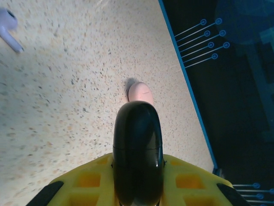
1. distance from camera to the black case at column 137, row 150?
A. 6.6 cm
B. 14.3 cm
A
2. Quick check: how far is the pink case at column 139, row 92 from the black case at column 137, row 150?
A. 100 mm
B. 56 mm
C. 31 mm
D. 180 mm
D
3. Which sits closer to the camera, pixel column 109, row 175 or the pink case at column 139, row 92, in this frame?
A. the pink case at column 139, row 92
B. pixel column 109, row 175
B
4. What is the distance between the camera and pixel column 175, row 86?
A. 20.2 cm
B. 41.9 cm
B
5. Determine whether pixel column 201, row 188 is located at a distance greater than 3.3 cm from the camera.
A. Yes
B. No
A
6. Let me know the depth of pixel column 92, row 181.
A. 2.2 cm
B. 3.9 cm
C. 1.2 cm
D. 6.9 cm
D
